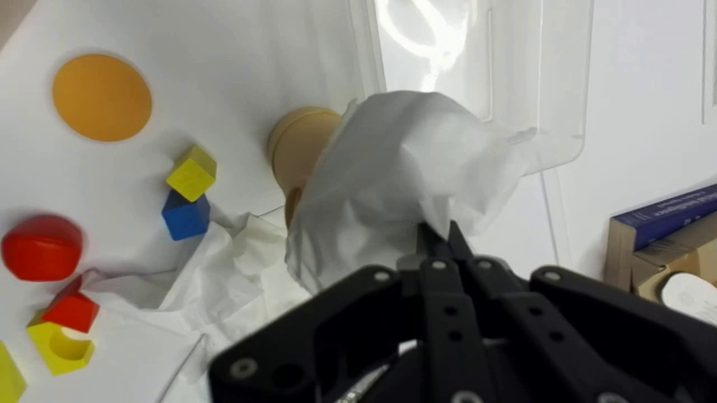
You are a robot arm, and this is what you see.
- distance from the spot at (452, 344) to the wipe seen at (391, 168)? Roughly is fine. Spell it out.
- Nine centimetres.
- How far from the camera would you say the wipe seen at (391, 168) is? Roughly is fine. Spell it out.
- Sixteen centimetres.
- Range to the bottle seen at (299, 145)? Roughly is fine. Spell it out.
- Thirty-three centimetres.
